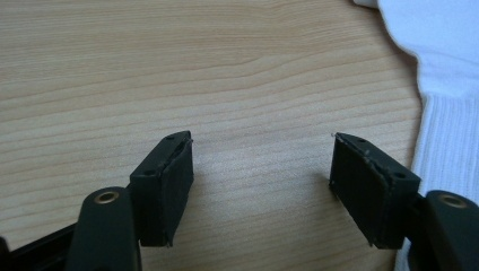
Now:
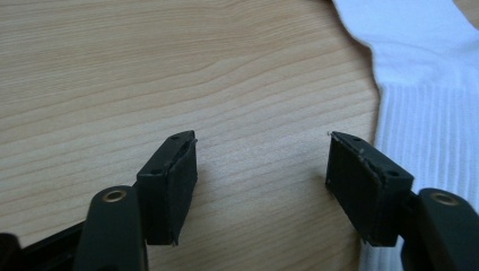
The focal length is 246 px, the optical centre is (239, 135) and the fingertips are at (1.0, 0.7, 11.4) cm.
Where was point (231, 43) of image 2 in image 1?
[275, 41]
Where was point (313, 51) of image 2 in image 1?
[357, 56]
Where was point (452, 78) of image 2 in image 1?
out of view
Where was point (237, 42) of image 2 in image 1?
[282, 41]
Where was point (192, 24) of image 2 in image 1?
[238, 21]
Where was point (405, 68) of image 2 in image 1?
[451, 80]
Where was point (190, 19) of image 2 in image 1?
[236, 16]
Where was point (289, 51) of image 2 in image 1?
[332, 54]
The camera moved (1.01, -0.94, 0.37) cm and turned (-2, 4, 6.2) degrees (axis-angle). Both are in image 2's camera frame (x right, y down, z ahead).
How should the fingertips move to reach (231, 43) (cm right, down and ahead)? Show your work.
Same point in image 1: (275, 41)
Lens distortion: small
With the camera's turn undone = (275, 41) rotated by (2, -4, -6.2) degrees = (247, 29)
Disparity in x = 247 − 231 = 16 px
Pixels from centre = 247 − 239 = 8 px
Depth = (focal length × move right − pixels from centre × move ahead) ÷ disparity = (246 × 1.01 − 8 × 0.37) ÷ 16 = (248.46 − 2.96) ÷ 16 = 245.5 ÷ 16 = 15.3 cm
Right of the camera = (x − centre x) × depth ÷ focal length = (231 − 239) × 15.3 ÷ 246 = -0.5 cm
Down from the camera = (y − centre y) × depth ÷ focal length = (43 − 135) × 15.3 ÷ 246 = -5.7 cm
From the fingertips = (right, down, depth) − fingertips = (-0.5, -5.7, 15.3) − (1.0, 0.7, 11.4) = (-1.5, -6.4, 3.9) cm
Would closing now pinch that exact spot? no
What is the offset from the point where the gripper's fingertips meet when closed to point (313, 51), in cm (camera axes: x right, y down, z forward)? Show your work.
Same point in image 1: (357, 56)
Lens distortion: small
With the camera's turn undone = (357, 56) rotated by (2, -4, -6.2) degrees = (328, 38)
Disparity in x = 328 − 313 = 15 px
Pixels from centre = 328 − 239 = 89 px
Depth = (focal length × move right − pixels from centre × move ahead) ÷ disparity = (246 × 1.01 − 89 × 0.37) ÷ 15 = (248.46 − 32.93) ÷ 15 = 215.53 ÷ 15 = 14.4 cm
Right of the camera = (x − centre x) × depth ÷ focal length = (313 − 239) × 14.4 ÷ 246 = 4.3 cm
Down from the camera = (y − centre y) × depth ÷ focal length = (51 − 135) × 14.4 ÷ 246 = -4.9 cm
From the fingertips = (right, down, depth) − fingertips = (4.3, -4.9, 14.4) − (1.0, 0.7, 11.4) = (3.3, -5.6, 3.0) cm
Would closing now pinch that exact spot? no
